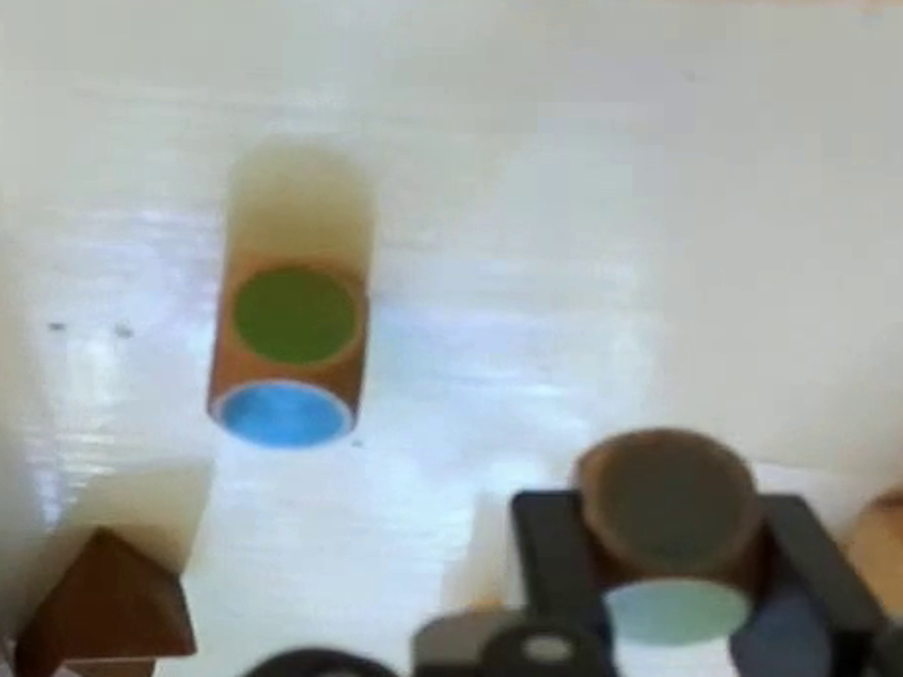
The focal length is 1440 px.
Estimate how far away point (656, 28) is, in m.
0.157
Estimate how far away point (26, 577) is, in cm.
28.1
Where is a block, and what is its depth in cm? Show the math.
Pixel: (289, 320)
Opposite edges: (278, 449), (299, 259)
Apparent size = sqrt((299 - 278)^2 + (449 - 259)^2) = 191 px
Actual size: about 2.5 cm
Distance from the camera = focal length * actual size / apparent size = 1440 * 2.5 / 191 = 18.8 cm
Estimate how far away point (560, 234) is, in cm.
18.6
